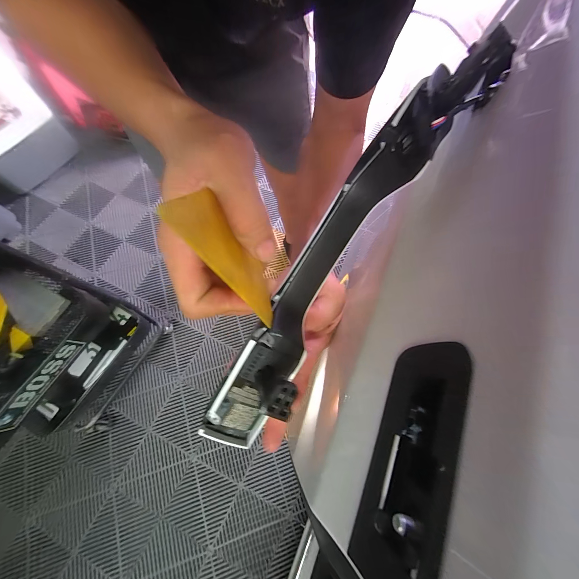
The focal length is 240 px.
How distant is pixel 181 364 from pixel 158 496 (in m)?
0.439

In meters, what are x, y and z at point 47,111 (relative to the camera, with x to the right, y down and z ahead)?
(-1.041, -0.766, 1.052)

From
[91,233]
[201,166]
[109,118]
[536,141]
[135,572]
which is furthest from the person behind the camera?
[109,118]

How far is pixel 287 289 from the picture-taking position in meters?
0.197

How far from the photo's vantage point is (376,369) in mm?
135

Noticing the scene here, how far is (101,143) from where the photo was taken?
127.5cm

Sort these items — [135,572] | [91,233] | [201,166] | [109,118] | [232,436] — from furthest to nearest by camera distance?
1. [109,118]
2. [91,233]
3. [135,572]
4. [232,436]
5. [201,166]

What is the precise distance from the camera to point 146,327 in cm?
87.4

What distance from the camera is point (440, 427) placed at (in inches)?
3.35

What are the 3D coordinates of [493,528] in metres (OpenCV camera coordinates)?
(0.048, 0.057, 0.058)

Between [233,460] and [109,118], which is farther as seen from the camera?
[109,118]

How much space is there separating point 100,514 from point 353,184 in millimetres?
1267

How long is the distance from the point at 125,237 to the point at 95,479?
963 mm

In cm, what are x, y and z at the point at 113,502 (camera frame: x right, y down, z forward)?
(-60.7, 73.4, 84.5)

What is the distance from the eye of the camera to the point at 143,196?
1.261m

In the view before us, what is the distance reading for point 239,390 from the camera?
178 millimetres

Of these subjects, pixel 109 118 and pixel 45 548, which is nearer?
pixel 45 548

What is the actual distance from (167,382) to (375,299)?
103.3cm

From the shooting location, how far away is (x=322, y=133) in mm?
326

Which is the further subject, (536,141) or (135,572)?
(135,572)

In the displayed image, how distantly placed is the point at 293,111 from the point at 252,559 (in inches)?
50.83

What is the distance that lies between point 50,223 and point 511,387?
1.654 metres

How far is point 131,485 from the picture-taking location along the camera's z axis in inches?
33.99
